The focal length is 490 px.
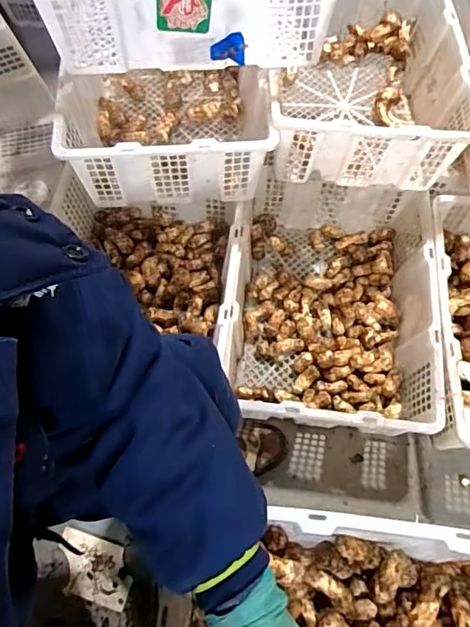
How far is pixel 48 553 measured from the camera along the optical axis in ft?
2.600

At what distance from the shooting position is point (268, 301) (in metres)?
0.986

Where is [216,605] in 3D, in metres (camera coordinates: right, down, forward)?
(-0.014, 0.218, 0.370)

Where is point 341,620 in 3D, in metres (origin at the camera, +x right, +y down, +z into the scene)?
(0.125, 0.362, 0.587)

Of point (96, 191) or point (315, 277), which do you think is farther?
point (315, 277)

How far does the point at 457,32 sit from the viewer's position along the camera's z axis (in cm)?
89.5

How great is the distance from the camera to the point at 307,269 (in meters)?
1.034

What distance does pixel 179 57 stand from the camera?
2.565ft

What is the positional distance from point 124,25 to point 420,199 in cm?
60.8

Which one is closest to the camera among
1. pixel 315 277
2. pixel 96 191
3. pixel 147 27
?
pixel 147 27

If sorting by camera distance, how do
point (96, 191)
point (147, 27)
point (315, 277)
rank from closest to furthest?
1. point (147, 27)
2. point (96, 191)
3. point (315, 277)

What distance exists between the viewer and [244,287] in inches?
39.55

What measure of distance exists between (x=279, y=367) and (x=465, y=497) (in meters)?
0.390

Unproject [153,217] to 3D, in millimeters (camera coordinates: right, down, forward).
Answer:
(-175, -205, 1045)

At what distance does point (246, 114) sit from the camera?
985 millimetres

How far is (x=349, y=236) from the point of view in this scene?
1049 millimetres

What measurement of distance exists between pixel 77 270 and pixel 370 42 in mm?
1061

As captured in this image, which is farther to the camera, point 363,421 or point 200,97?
point 200,97

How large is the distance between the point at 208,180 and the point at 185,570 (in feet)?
2.102

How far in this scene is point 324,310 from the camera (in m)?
0.970

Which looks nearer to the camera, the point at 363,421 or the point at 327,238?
the point at 363,421

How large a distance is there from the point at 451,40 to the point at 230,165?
19.37 inches

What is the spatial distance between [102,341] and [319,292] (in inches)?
28.19
